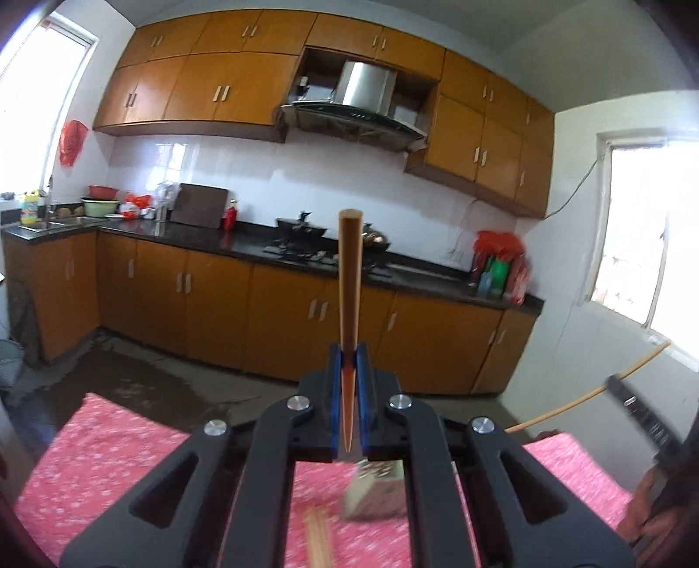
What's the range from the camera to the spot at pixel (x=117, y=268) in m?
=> about 1.19 m
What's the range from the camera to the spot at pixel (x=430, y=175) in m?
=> about 1.70 m
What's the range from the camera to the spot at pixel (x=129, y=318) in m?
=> about 1.28 m
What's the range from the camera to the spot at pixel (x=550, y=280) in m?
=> about 1.54 m
